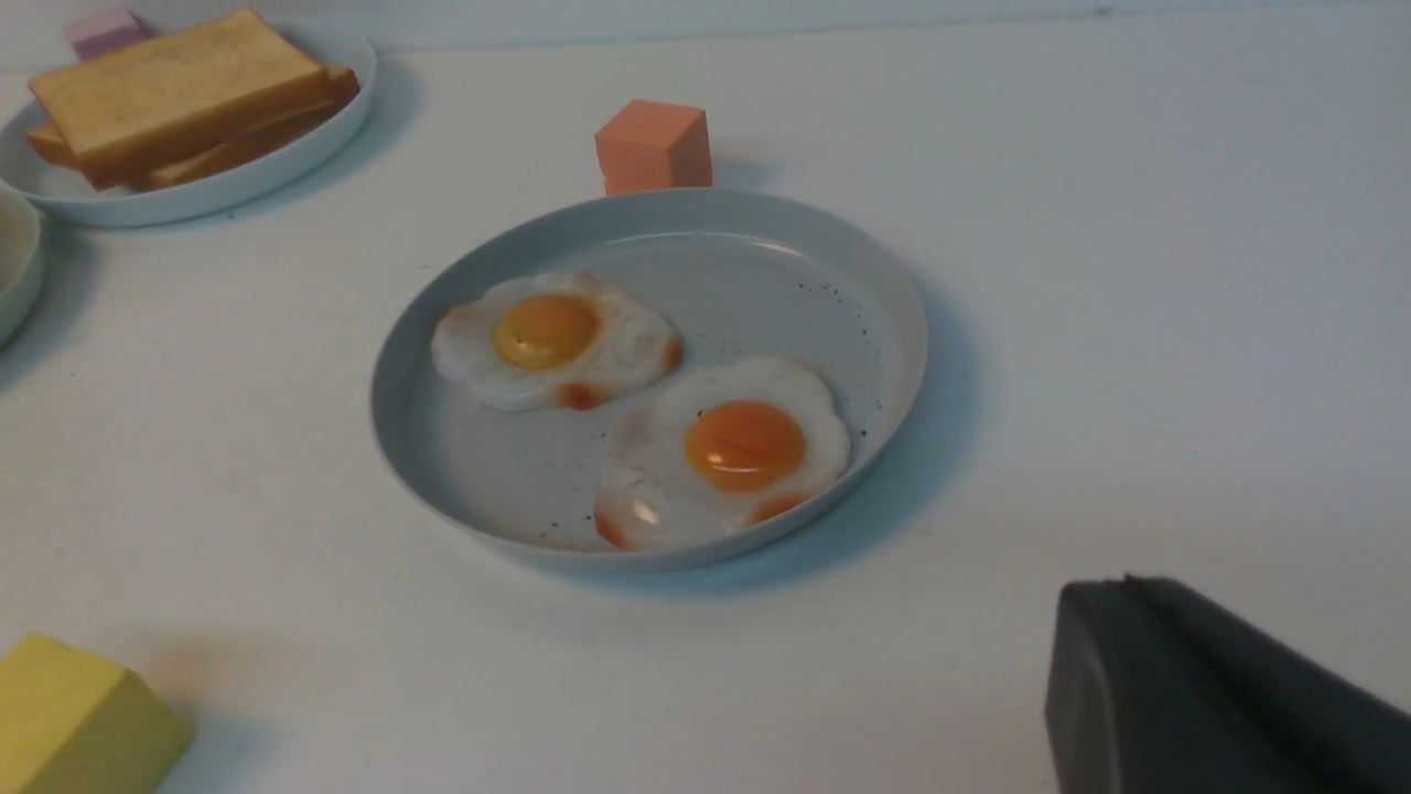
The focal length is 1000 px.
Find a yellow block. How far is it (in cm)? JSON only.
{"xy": [95, 740], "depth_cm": 23.6}
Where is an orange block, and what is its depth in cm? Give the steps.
Location: (654, 139)
Endpoints: (597, 149), (708, 139)
Size in the image = √((708 − 597)² + (149 − 139)²) = 111 px
Actual size ≈ 4.7 cm
Depth = focal length × actual size / size in the image = 1000 × 4.7 / 111 = 42.3 cm
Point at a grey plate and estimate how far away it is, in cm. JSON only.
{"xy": [772, 282], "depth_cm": 37.8}
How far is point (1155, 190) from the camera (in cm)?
40.2
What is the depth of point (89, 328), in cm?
41.0
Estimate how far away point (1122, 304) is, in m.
0.354
